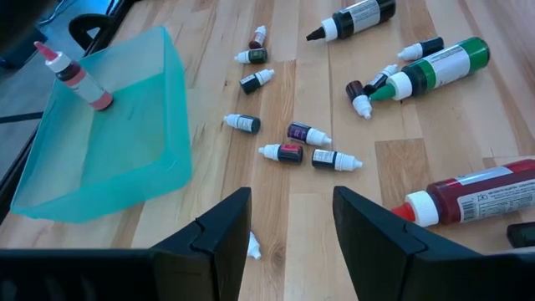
Would it be a mistake to describe the pink bottle at (x=71, y=73) as being to the right of the red bottle at (x=486, y=193) in this photo? Return JSON. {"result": "yes"}
If the red bottle at (x=486, y=193) slid steadily leftward across the picture while the pink bottle at (x=71, y=73) stayed put, would their side-to-side gap shrink at first? Return JSON. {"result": "yes"}
Would a student be correct in claiming the camera is closer to the pink bottle at (x=71, y=73) than to the red bottle at (x=486, y=193)? Return JSON. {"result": "no"}
